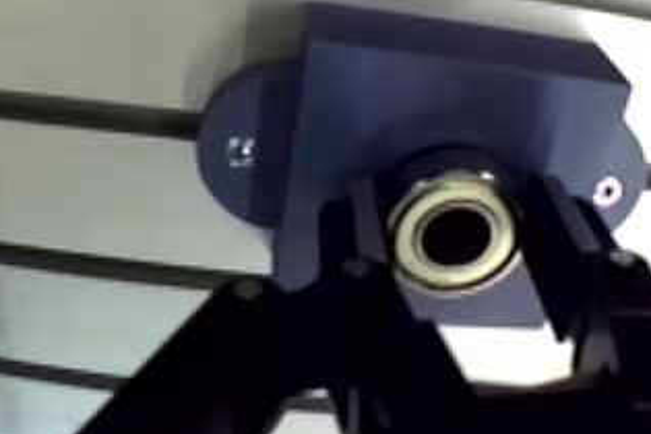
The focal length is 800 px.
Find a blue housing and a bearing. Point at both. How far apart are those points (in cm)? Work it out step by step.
Blue housing: at (437, 96), depth ≈ 17.0 cm
Bearing: at (449, 236), depth ≈ 17.7 cm
Gap across the image ≈ 3.2 cm
Depth gap = 17.7 - 17.0 = 0.7 cm
Total distance = √(gap across the image² + depth gap²) = √(3.2² + 0.7²) = 3.3 cm
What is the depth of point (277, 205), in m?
0.195
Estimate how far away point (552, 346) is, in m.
0.244
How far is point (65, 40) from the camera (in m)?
0.188
